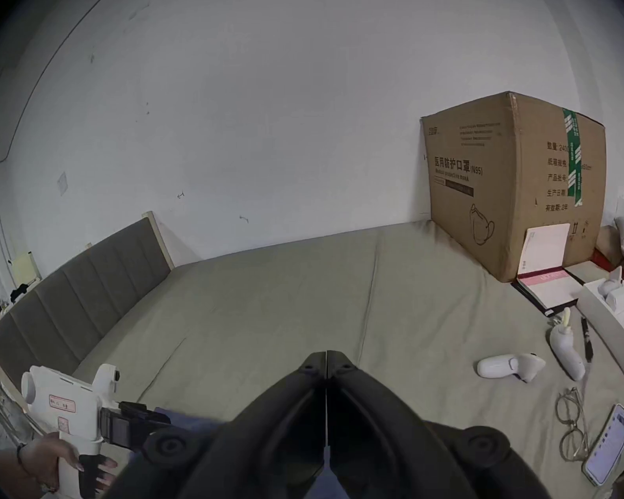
> From the camera, how far is the cardboard box at pixel (515, 188)? Measure in centimeters. Leave out the unit.
37.4
> Which is the far one, the spot at (433, 305) or the spot at (407, 203)?
spot at (407, 203)
> With the spot at (233, 342) as zero, what's the depth of the spot at (275, 138)? Measure in centimeters. Leave out the unit.
43.4
> Between the spot at (472, 256) and the cardboard box at pixel (515, 188), what's the distance? Measure in centimeters. Leave out the unit.
30.3
> What's the depth of the spot at (472, 256) in this frame? Measure in centimeters. Leave out the unit.
61.8
> From the camera's viewpoint, is the spot at (402, 219) closer in than the spot at (266, 101)? Answer yes or no.
No.
> Find the distance between the spot at (275, 138) and the spot at (402, 219). Measure in centimeters. Leave out the unit.
71.7
